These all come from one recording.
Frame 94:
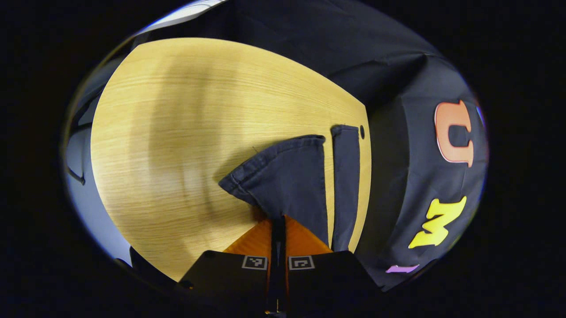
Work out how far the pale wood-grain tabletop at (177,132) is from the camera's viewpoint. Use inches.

3.6

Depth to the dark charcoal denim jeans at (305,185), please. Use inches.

7.7

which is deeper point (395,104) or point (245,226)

point (395,104)

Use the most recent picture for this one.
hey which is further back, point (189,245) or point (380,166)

point (380,166)

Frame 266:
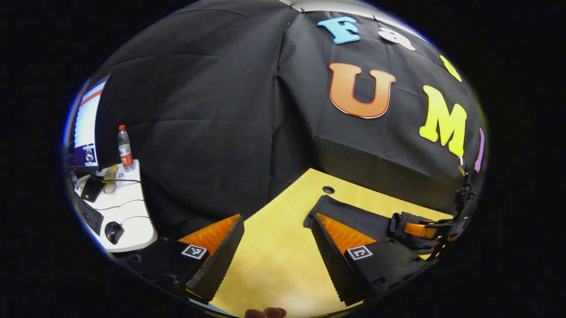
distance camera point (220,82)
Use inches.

19.4

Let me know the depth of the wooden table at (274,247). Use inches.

11.2

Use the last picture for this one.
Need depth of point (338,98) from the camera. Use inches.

21.6

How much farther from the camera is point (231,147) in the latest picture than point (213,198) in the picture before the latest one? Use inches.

20.9

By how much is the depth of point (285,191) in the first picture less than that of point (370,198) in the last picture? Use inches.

13.7

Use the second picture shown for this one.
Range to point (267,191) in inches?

34.5

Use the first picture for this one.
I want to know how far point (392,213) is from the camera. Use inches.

19.3

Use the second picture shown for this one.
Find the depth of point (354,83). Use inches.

19.2

